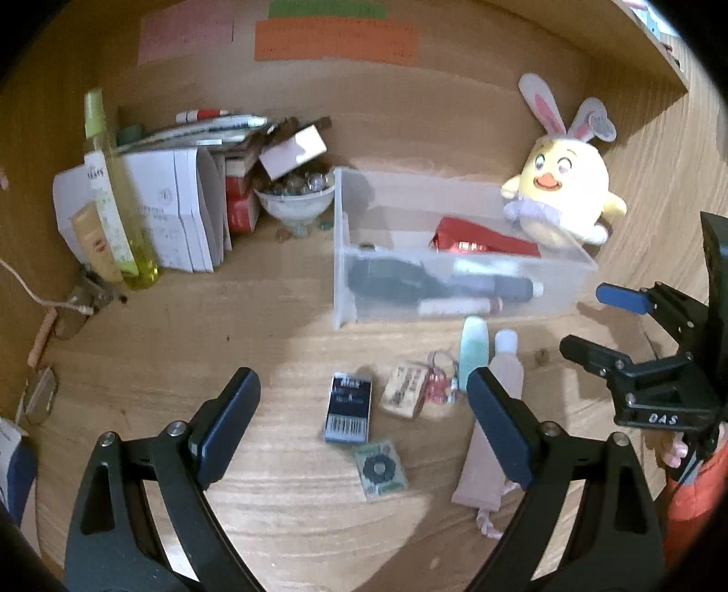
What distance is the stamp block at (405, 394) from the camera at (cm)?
17.4
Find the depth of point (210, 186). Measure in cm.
22.7
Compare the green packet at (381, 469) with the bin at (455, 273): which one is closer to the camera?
green packet
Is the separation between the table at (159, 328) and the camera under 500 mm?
Yep
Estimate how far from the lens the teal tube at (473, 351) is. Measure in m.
0.207
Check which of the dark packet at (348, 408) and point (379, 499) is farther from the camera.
dark packet at (348, 408)
